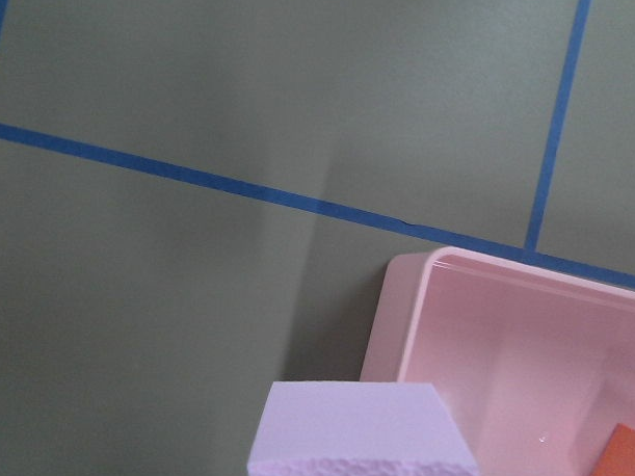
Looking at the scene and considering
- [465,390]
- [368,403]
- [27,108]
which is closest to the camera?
[368,403]

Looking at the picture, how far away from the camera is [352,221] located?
1.151ft

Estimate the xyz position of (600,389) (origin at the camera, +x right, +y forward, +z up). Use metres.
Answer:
(0.223, 0.376, -0.120)

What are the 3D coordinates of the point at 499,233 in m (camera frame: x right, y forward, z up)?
(0.138, 0.365, 0.004)

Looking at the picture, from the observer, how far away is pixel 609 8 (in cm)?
36.9

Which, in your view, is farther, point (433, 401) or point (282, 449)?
point (433, 401)

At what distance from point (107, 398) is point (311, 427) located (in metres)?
0.252

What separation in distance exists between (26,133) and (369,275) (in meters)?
0.254

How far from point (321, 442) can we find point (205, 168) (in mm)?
245

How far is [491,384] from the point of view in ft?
1.199

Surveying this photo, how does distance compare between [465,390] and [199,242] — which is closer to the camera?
[199,242]

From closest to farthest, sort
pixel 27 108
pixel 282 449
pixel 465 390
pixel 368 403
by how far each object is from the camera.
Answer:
pixel 282 449
pixel 368 403
pixel 27 108
pixel 465 390

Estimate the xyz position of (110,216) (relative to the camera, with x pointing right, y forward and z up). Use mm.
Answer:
(-142, 333, 15)

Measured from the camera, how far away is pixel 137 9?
33.0 centimetres

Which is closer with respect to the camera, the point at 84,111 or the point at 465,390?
the point at 84,111

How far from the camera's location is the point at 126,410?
339 mm

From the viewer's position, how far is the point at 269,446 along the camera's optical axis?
130mm

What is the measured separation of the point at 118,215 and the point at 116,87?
0.285ft

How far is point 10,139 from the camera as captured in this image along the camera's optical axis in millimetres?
323

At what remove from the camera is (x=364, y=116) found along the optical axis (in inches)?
13.79

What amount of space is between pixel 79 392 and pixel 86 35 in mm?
244

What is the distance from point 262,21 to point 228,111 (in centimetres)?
6.8

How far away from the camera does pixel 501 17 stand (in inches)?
14.15
